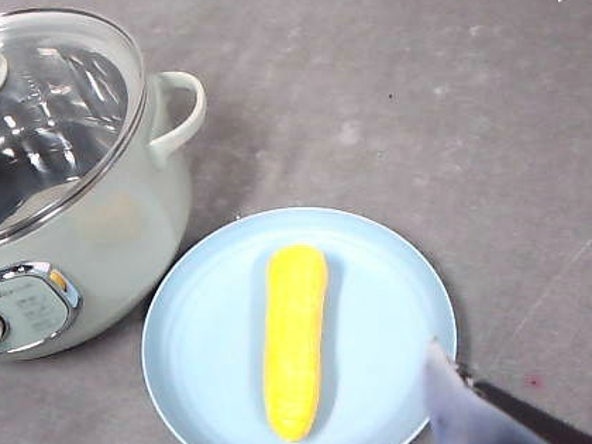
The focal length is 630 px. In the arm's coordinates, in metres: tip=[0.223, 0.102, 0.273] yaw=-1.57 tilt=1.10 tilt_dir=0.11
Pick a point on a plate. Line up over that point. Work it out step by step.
Plate: pixel (381, 295)
Where the gripper would land: below the image
Gap right in the image ≈ 0.072 m
Gap up in the image ≈ 0.191 m
Image right, in the arm's axes = (cos(yaw), sin(yaw)) = (cos(-1.57), sin(-1.57)) = (0.001, -1.000)
Image up, in the arm's axes = (-sin(yaw), cos(yaw)) = (1.000, 0.001)
Move = gap right · image right + gap up · image up = 0.072 · (0.001, -1.000) + 0.191 · (1.000, 0.001) = (0.191, -0.072) m
Target = tip + move = (0.223, 0.102) + (0.191, -0.072) = (0.414, 0.030) m
Length of the move = √(0.191² + (-0.072)²) = 0.204 m
Lined up already (within 0.02 m)? 0.204 ≥ 0.02, so no
